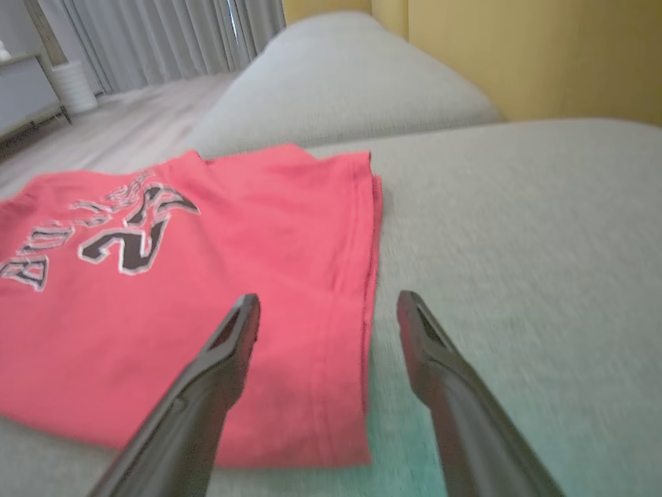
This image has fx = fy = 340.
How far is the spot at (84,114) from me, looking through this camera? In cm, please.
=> The spot at (84,114) sits about 275.5 cm away.
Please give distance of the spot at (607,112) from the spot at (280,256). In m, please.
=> Looks like 0.528 m.
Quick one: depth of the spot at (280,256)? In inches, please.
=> Approximately 8.1 in.
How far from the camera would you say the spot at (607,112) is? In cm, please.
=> 47.7 cm.
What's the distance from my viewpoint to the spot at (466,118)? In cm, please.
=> 54.8 cm, roughly.
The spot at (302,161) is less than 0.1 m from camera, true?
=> No
